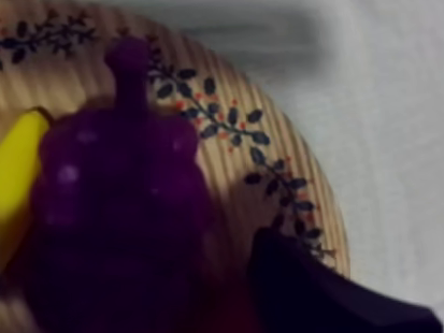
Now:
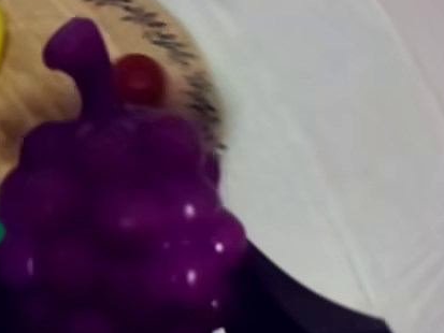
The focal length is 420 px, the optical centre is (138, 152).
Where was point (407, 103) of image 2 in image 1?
out of view
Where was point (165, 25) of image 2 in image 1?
[312, 209]
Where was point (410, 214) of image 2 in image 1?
out of view
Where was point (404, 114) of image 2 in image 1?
out of view
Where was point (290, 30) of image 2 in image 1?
out of view
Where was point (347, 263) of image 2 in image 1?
out of view
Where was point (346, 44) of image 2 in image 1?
out of view
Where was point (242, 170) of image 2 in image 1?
out of view
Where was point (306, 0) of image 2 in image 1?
out of view
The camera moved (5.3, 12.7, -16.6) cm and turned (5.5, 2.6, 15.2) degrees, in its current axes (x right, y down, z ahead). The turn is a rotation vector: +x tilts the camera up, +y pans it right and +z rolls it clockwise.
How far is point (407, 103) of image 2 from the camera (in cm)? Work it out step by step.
In image 1: out of view, so can't triangulate
Depth by eye ≈ 37.0 cm
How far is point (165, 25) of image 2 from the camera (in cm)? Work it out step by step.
In image 1: (312, 209)
Lens distortion: too large to triangulate
Depth by eye ≈ 33.7 cm
